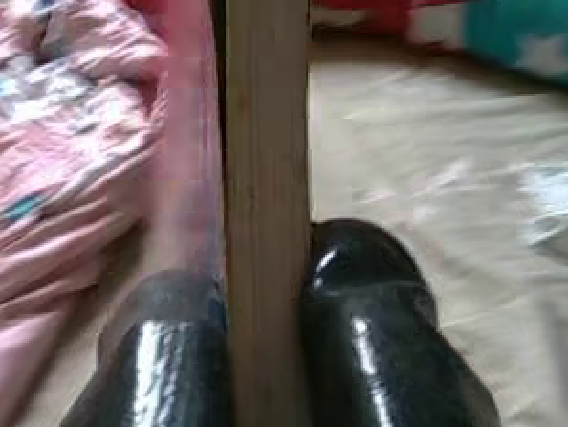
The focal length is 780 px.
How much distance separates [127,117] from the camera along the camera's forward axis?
2.673 feet

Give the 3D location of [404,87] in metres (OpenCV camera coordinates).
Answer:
(0.135, -0.142, 0.909)

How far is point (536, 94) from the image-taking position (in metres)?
0.889

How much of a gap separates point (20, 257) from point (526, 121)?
0.548m

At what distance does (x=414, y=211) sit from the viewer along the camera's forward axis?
726 mm

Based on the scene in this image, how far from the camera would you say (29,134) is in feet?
2.668

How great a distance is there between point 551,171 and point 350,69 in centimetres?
28.1

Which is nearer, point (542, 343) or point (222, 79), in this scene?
point (222, 79)

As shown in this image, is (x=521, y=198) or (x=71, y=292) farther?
(x=521, y=198)

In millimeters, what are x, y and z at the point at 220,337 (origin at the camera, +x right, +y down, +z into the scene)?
(-6, 13, 76)

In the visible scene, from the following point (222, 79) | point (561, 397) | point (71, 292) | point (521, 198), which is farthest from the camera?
point (521, 198)

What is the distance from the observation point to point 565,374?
1.811 ft

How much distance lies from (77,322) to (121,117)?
282 mm

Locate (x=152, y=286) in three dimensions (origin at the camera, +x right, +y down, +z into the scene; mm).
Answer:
(-15, 8, 82)

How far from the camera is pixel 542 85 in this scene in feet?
2.956

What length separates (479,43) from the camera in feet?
2.974

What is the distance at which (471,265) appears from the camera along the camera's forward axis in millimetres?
660

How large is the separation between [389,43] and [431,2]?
8.9cm

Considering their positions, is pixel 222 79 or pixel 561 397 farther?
pixel 561 397

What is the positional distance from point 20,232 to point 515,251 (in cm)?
42.1

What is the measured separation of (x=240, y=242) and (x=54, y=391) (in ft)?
1.680

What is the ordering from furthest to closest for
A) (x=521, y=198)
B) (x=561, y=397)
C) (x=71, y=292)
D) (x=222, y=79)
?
(x=521, y=198)
(x=71, y=292)
(x=561, y=397)
(x=222, y=79)

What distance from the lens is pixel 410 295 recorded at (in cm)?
8.0
